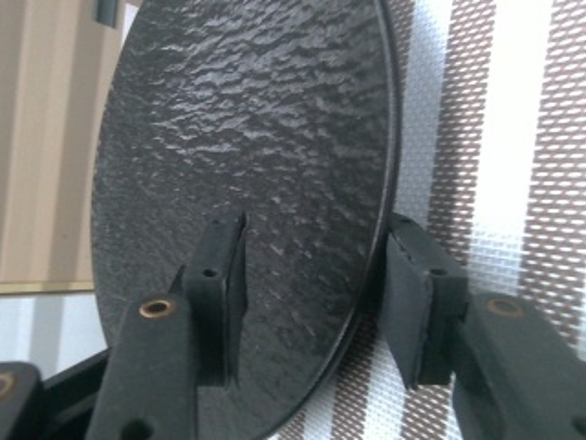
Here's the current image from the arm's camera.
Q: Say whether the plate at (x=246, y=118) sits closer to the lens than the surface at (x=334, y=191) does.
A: nope
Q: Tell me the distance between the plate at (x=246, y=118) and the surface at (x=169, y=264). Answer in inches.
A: 3.0 in
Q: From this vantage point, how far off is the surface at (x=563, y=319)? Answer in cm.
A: 8.3 cm
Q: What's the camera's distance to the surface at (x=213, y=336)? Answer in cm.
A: 7.3 cm
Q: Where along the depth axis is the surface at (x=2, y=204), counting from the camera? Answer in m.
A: 1.005 m
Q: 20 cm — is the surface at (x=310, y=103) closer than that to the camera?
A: yep
